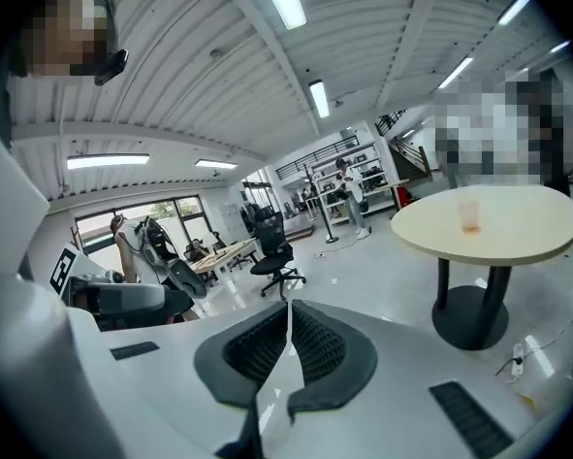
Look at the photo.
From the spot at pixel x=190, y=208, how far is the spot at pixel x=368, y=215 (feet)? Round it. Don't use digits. Eighteen feet.
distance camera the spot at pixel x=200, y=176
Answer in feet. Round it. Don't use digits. Thirteen feet.
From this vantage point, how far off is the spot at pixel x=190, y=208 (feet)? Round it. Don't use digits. Fourteen feet.
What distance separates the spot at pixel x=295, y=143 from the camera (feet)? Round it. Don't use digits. Fourteen feet.
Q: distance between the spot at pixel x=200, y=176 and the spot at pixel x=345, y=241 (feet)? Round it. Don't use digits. Fifteen feet.
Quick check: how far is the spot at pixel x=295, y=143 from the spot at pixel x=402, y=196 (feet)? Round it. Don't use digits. Twelve feet.
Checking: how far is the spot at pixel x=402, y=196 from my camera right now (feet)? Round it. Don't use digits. Ten feet.
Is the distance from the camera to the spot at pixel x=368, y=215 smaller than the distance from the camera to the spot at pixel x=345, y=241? No.
